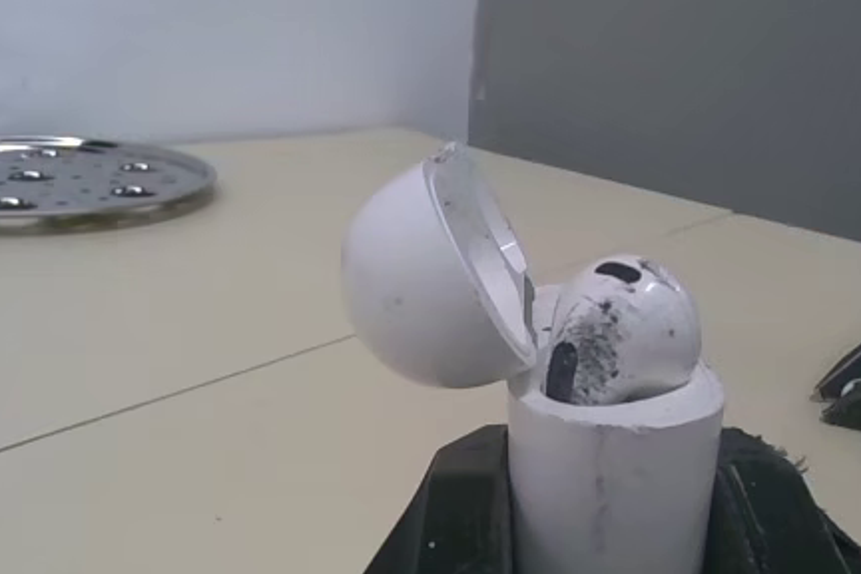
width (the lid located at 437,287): 0.018 metres.
